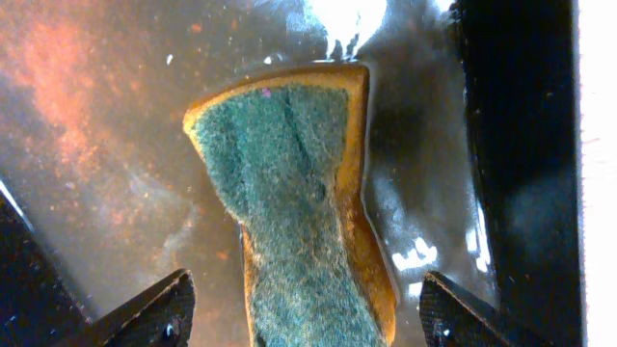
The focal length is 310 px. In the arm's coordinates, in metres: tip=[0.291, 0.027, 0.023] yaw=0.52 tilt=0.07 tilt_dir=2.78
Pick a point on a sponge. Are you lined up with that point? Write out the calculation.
Sponge: pixel (288, 193)
Where the gripper would land: (305, 285)
Gap right in the picture ≈ -0.005 m
Gap up in the picture ≈ 0.027 m
Picture right, in the arm's axes = (cos(yaw), sin(yaw)) = (cos(0.52), sin(0.52)) = (0.868, 0.497)
Picture up, in the arm's axes = (-sin(yaw), cos(yaw)) = (-0.497, 0.868)
Move = gap right × picture right + gap up × picture up = -0.005 × (0.868, 0.497) + 0.027 × (-0.497, 0.868) = (-0.018, 0.021) m
New position = tip + move = (0.291, 0.027) + (-0.018, 0.021) = (0.273, 0.048) m
Distance to move = √((-0.018)² + 0.021²) = 0.028 m
Lined up (within 0.02 m)? 0.028 ≥ 0.02, so no
